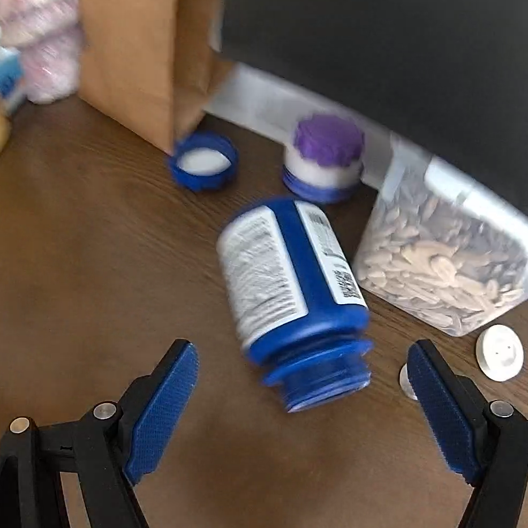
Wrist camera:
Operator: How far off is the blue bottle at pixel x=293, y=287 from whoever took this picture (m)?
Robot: 0.137 m
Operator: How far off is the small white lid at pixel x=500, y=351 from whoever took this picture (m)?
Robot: 0.191 m
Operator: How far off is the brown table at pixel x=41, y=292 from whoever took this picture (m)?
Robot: 0.170 m
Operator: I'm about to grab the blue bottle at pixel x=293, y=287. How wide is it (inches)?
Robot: 2.3 in
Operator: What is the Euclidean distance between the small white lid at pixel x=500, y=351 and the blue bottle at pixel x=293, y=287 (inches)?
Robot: 6.3 in
